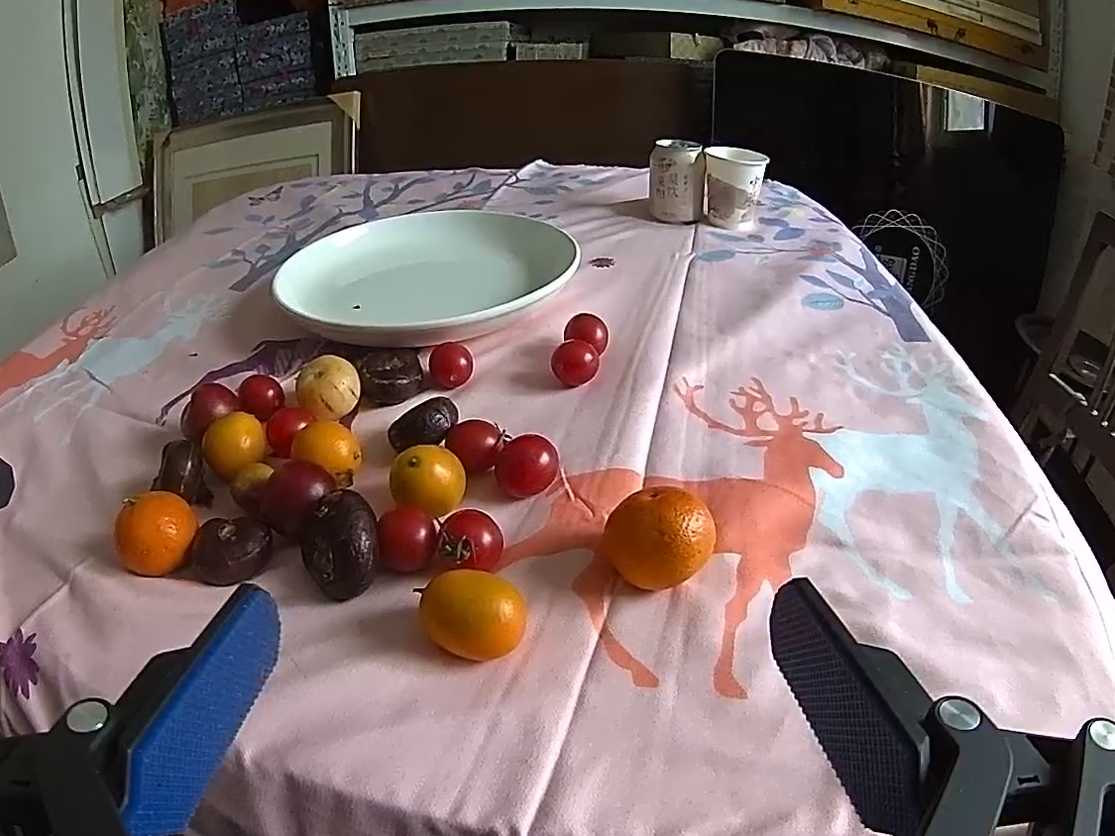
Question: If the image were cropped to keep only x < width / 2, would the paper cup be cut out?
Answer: yes

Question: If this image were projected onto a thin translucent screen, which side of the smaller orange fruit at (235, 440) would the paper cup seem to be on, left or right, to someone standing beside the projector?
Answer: right

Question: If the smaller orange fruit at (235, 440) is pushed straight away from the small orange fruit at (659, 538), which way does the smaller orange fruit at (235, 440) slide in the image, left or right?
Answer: left

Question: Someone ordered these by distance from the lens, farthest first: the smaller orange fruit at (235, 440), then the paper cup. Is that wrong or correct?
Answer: wrong

